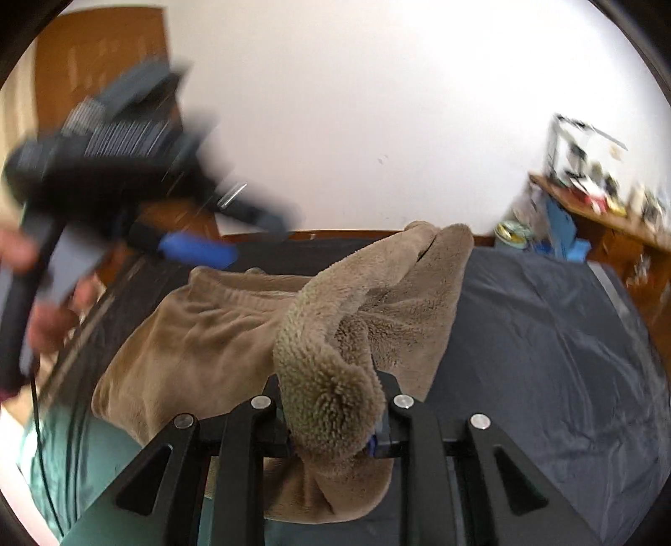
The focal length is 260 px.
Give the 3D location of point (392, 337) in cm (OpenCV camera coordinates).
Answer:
(3.0, 2.6, 12.6)

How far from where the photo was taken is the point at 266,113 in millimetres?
1060

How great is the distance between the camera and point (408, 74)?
868 millimetres

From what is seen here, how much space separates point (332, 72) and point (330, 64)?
4.1 cm

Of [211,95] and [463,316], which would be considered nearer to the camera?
[463,316]

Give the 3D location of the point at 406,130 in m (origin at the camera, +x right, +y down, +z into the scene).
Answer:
(0.362, -0.760, 1.068)

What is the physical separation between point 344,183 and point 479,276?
1.130 metres

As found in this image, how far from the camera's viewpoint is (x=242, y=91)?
0.970 meters

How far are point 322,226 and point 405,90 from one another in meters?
0.891

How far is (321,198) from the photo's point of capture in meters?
1.367

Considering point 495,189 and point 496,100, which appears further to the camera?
point 495,189

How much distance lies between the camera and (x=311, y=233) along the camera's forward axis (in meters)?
1.536

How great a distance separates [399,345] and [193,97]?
1557 mm

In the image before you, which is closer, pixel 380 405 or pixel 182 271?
pixel 380 405

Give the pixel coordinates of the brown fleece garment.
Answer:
(251,336)

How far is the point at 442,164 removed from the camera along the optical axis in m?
1.150

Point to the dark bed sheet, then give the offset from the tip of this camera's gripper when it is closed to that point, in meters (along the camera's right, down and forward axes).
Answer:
(545, 357), offset (0.235, 0.043, 0.076)

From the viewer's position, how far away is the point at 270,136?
1.147 meters

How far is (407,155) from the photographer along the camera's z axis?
1.153 m
